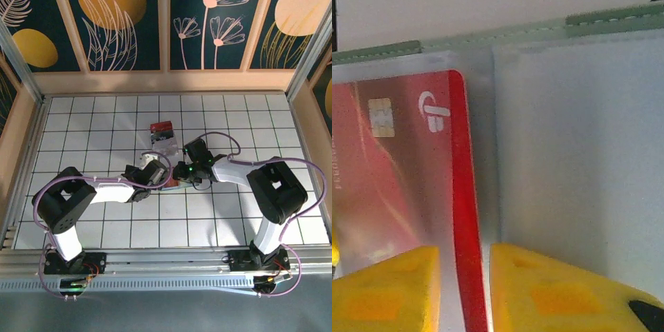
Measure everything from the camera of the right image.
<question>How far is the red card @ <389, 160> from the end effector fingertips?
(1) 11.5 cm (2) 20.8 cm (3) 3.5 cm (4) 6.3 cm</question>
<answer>(3) 3.5 cm</answer>
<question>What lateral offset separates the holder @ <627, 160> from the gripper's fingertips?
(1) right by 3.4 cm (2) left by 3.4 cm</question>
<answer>(1) right by 3.4 cm</answer>
